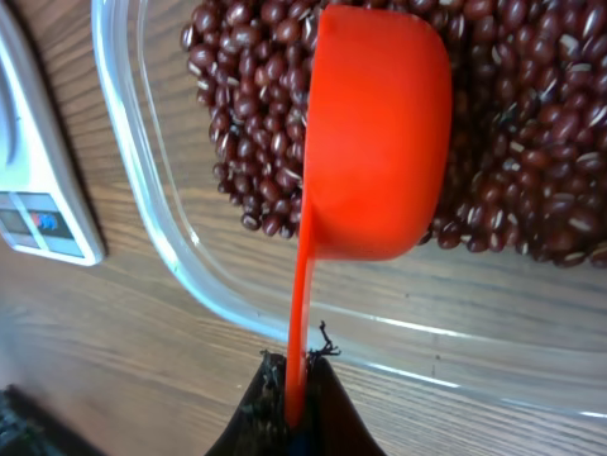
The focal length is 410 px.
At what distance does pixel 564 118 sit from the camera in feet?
0.34

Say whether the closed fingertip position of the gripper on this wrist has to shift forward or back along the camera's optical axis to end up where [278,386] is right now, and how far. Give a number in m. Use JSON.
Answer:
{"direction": "back", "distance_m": 0.020}

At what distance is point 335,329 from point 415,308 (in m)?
0.05

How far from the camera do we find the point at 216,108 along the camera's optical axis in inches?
5.41

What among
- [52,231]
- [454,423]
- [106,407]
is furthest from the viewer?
[106,407]

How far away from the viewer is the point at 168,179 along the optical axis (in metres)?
0.24

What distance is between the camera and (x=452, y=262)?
0.16 m

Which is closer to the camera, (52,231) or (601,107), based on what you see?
(601,107)

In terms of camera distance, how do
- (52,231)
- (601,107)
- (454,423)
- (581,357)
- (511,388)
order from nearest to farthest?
(601,107) → (581,357) → (511,388) → (454,423) → (52,231)

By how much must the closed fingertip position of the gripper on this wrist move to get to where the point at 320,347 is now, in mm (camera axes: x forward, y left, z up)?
(126, -9, -30)

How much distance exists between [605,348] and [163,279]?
251 mm

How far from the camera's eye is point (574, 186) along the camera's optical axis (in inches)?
4.16

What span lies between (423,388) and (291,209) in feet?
0.38

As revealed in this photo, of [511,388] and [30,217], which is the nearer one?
[511,388]

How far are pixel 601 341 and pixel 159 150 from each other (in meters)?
0.23

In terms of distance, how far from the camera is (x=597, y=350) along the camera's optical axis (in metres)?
0.14

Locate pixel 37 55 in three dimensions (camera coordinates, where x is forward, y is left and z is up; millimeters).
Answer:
(275, 180, 117)

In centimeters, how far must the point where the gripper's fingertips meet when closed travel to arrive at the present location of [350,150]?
5.3

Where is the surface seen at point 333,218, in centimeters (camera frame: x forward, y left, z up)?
(9.5, -0.7, 0.2)

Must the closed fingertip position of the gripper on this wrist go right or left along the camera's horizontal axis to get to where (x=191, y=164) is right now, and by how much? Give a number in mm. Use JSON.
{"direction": "left", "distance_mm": 62}

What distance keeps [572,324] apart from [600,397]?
0.03 meters

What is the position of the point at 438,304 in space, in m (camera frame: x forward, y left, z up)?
(0.171, -0.056, -0.032)

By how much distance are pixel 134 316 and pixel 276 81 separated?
0.27 meters

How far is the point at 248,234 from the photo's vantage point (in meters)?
0.22

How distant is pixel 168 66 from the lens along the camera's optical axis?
0.21 meters

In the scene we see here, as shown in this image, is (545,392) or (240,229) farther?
(240,229)

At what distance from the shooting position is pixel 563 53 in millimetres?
102
